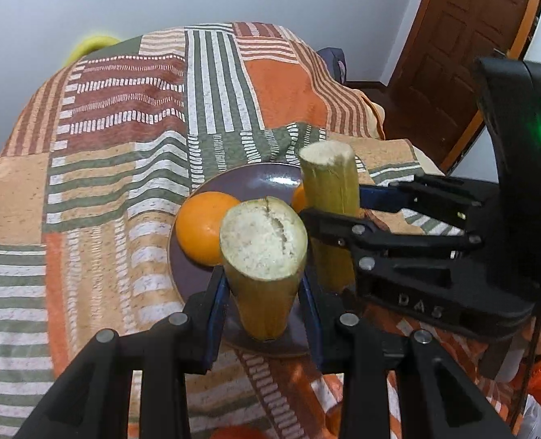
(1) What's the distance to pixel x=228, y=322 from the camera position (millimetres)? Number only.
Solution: 180
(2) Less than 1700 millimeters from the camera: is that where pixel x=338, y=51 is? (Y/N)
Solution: Y
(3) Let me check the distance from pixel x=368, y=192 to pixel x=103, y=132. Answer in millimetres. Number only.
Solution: 301
